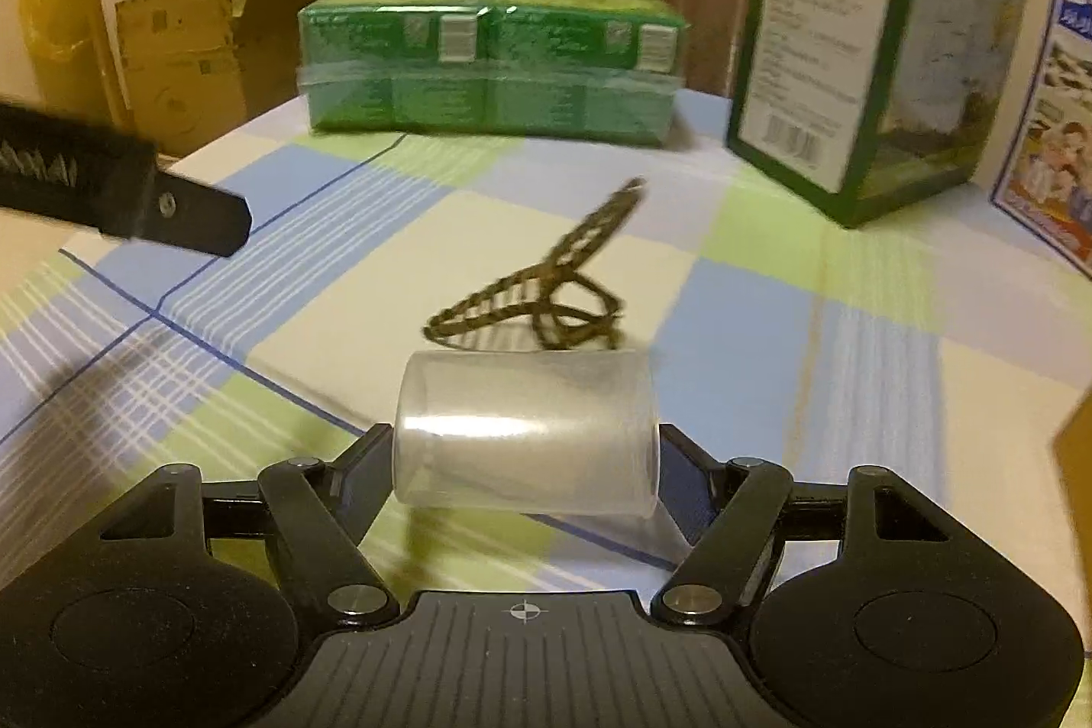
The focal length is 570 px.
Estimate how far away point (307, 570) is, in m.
0.062
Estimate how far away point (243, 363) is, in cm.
21.8
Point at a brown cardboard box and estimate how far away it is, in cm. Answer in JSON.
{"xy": [209, 50], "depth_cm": 85.3}
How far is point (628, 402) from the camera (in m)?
0.135
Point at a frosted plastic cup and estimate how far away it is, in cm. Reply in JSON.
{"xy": [531, 432], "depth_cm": 13.2}
